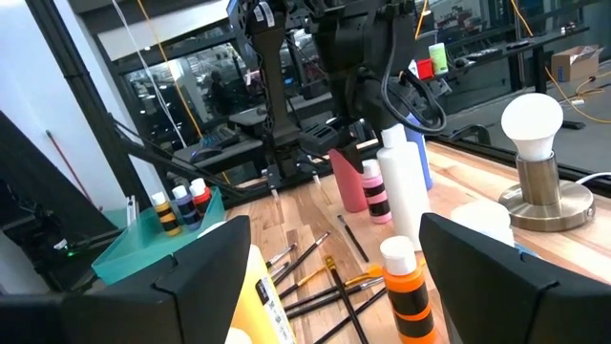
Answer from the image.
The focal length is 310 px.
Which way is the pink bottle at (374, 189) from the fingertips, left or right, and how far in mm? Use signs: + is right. 83
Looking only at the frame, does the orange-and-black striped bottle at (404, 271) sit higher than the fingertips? no
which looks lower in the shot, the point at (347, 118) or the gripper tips the gripper tips
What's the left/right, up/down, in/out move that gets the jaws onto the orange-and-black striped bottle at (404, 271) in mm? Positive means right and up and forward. [63, -106, 109]
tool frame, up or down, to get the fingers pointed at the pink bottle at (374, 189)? down
